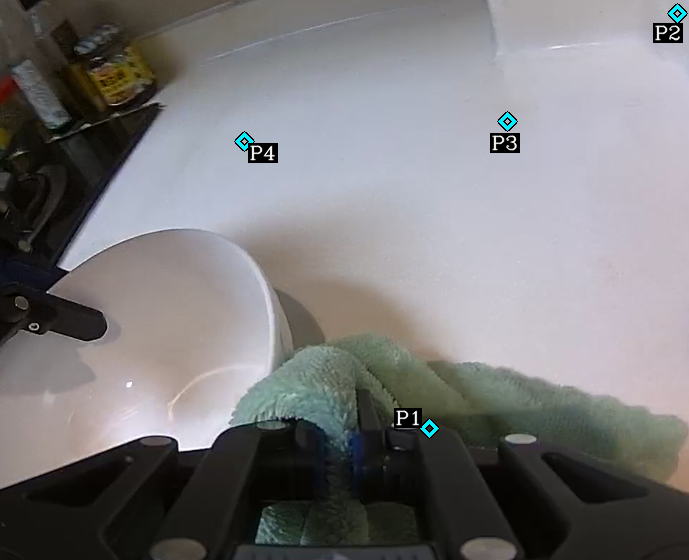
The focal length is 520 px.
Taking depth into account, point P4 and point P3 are 21.1 cm apart.
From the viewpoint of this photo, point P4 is 41.8 cm away.
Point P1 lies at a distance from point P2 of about 38.3 cm.
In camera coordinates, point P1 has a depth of 9.4 cm.
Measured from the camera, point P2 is 29.7 cm away.
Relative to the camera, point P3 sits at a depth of 32.6 cm.
